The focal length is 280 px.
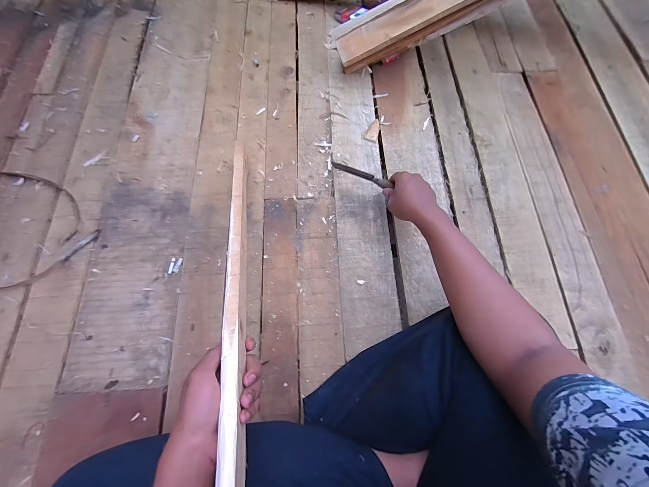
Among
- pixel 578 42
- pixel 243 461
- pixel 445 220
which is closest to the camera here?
pixel 243 461

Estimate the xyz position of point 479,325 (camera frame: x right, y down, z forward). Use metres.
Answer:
(0.211, 0.112, 0.379)

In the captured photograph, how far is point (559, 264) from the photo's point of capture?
22.59 inches

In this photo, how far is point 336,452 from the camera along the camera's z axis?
37.7 centimetres

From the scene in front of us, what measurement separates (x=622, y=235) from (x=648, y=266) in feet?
0.259

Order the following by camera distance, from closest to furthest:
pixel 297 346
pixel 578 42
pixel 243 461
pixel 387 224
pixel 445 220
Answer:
pixel 243 461 < pixel 445 220 < pixel 297 346 < pixel 387 224 < pixel 578 42

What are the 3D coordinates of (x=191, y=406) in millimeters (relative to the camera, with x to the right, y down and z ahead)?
(-135, 166, 283)

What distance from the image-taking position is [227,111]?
2.364 ft

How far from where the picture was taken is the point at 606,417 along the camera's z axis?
22.3 cm

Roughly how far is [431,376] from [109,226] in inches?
27.95

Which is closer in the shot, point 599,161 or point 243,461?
point 243,461

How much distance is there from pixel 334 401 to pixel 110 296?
494mm

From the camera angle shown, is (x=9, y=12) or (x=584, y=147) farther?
(x=9, y=12)

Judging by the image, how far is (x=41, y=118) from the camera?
72.7 centimetres

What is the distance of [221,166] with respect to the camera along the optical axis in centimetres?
65.9

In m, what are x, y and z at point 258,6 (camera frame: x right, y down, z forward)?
(-0.205, -0.740, 0.869)

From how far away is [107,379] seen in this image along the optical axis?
20.33 inches

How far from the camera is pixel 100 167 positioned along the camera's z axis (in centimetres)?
66.8

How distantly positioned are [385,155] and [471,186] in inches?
8.32

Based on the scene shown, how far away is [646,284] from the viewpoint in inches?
22.61

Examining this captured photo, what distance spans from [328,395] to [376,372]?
0.324 ft

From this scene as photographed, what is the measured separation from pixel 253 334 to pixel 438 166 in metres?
0.563

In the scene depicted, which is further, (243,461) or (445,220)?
(445,220)
